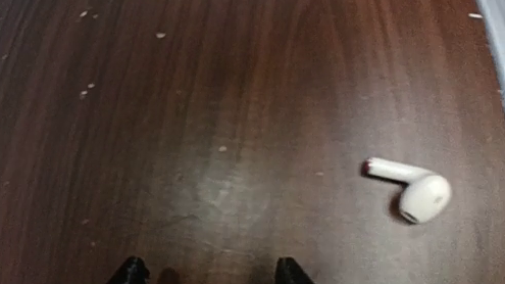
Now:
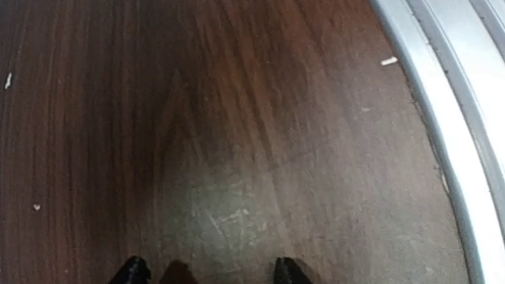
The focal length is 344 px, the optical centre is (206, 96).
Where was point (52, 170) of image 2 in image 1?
[186, 9]
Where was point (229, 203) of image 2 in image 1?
[350, 66]
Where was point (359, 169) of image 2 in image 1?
[447, 73]
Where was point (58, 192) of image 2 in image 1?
[189, 27]
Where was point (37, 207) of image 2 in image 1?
[160, 35]
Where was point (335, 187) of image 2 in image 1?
[430, 79]
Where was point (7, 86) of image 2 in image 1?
out of view
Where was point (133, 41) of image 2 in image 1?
out of view
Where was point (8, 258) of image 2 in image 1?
[108, 76]
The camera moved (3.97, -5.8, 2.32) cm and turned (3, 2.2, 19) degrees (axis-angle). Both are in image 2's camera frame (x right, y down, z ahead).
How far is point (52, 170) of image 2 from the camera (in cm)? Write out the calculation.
Same point in image 1: (186, 9)
Lens distortion: too large to triangulate
Estimated depth ≈ 13.6 cm
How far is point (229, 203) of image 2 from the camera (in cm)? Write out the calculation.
Same point in image 1: (350, 66)
Lens distortion: too large to triangulate
Estimated depth ≈ 10.9 cm
